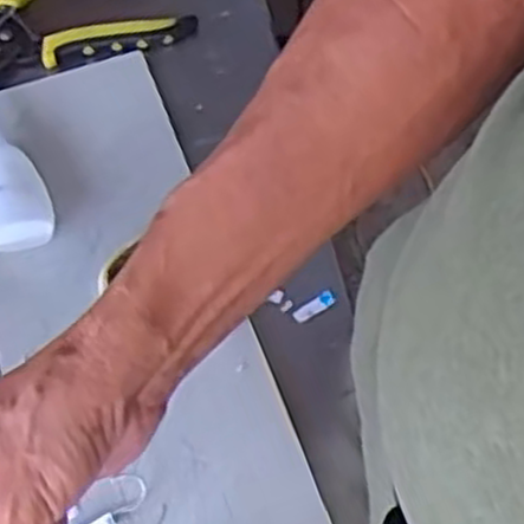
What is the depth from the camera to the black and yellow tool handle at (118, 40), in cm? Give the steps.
Edge pixels: (39, 54), (197, 20)
Real size across the line of sight ≈ 10.6 cm
Size in pixels = √((197 − 39)² + (54 − 20)²) = 162 px
Focal length ≈ 940 px
Distance = focal length × real size / size in pixels = 940 × 10.6 / 162 = 61.5 cm
